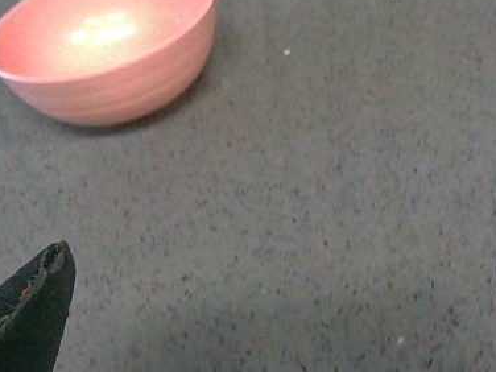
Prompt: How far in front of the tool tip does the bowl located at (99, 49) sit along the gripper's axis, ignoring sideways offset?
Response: The bowl located at (99, 49): 26.5 cm.

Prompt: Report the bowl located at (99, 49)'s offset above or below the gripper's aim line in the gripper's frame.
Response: Move 5.9 cm down.

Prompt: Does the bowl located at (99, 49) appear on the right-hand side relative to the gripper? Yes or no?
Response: no

